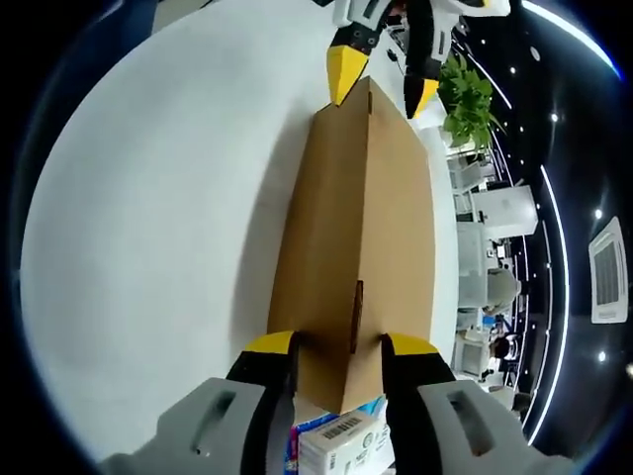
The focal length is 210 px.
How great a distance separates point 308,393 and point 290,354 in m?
0.046

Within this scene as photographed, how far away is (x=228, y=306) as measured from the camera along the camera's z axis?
15.0 centimetres

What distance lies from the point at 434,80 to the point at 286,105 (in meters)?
0.171

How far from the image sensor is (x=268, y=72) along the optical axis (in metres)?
0.192

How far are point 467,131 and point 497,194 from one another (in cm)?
464.9

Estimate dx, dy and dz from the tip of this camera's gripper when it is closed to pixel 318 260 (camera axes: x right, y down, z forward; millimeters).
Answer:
(-18, -43, 7)

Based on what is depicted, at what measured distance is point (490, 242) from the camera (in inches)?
158.47

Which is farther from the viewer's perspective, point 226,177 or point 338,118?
point 338,118

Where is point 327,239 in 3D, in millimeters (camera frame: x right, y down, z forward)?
(-1, -1, 135)

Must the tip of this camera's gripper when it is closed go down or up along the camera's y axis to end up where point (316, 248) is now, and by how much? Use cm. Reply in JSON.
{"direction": "up", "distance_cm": 5.0}

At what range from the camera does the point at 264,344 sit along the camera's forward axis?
3.51 inches

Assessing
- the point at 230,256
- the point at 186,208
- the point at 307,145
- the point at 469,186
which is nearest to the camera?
the point at 186,208

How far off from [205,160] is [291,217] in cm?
9.5

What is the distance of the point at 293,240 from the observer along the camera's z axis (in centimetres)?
17.2

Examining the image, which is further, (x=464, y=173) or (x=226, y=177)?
(x=464, y=173)

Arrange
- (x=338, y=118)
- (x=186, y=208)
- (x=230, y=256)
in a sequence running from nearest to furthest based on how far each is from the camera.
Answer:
(x=186, y=208) < (x=230, y=256) < (x=338, y=118)

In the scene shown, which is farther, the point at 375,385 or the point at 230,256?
the point at 230,256

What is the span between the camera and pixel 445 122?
530mm

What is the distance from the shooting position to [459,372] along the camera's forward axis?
152.9 centimetres

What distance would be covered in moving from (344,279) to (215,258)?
104mm

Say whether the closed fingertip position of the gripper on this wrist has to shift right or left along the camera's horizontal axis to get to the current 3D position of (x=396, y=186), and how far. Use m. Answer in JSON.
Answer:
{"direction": "right", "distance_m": 0.043}

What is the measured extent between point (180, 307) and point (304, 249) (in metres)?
0.107

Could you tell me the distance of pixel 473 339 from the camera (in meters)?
1.547

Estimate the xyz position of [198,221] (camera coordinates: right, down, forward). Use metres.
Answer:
(-0.102, -0.015, 0.139)

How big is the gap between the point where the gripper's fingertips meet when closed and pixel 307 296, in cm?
3.3

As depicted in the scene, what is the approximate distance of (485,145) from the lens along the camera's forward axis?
51.3 cm

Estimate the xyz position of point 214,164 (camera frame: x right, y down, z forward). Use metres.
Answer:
(-0.098, -0.065, 0.149)
